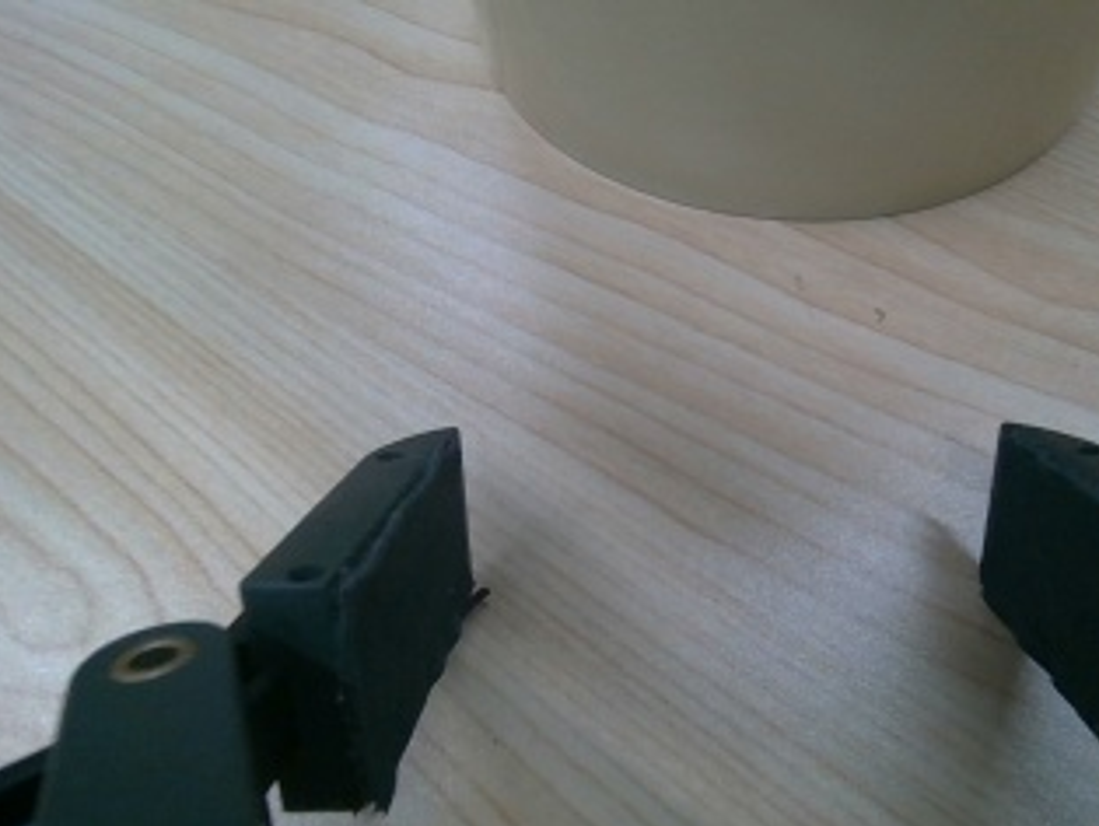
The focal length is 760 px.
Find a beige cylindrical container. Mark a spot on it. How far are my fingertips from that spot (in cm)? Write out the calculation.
Where the fingertips would meet: at (720, 463), depth ≈ 11.2 cm
Beige cylindrical container: at (792, 110), depth ≈ 11.8 cm
Ahead = object depth − fingertip depth = 11.8 − 11.2 = 0.6 cm
Right of the fingertips ≈ 1.2 cm
Down from the fingertips ≈ -5.5 cm
Total distance = √(ahead² + right² + down²) = √(0.6² + 1.2² + (-5.5)²) = 5.7 cm
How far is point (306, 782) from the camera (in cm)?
6.1
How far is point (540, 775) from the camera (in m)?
0.09
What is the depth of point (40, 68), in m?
0.16
